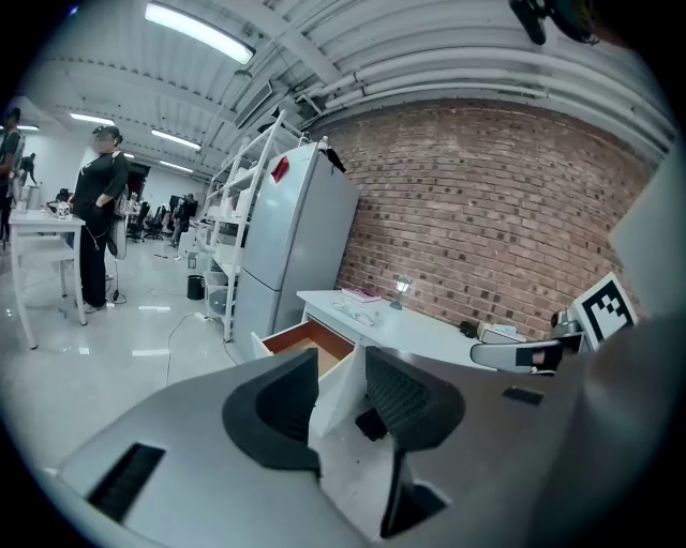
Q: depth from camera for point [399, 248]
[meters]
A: 1.062 m
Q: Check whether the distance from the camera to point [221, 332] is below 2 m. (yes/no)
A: yes
